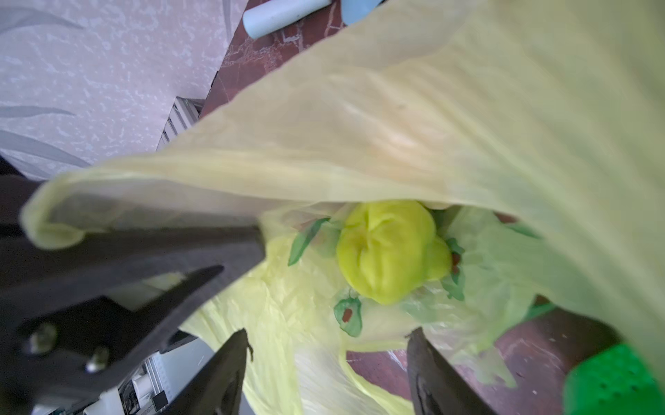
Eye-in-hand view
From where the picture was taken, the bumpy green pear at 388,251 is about 0.131 metres away.
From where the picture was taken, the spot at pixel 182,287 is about 0.089 metres away.
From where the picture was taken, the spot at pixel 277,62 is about 0.279 metres away.
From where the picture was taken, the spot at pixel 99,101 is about 0.361 metres away.
